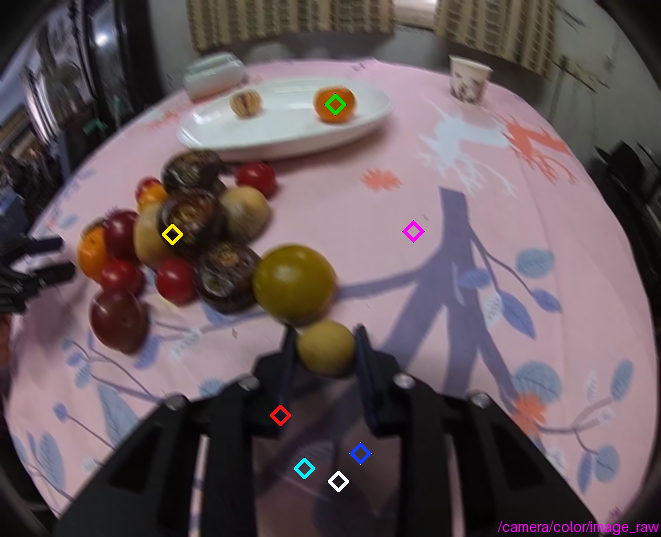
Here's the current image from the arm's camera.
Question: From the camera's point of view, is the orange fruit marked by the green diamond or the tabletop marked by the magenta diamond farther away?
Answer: the orange fruit

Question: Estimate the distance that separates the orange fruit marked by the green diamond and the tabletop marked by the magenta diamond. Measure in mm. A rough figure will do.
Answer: 169 mm

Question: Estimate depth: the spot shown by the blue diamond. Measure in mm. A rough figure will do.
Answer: 94 mm

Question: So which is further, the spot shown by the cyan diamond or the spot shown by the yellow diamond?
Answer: the spot shown by the yellow diamond

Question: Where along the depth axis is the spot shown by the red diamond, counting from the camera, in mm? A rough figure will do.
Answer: 70 mm

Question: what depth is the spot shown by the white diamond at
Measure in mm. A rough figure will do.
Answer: 86 mm

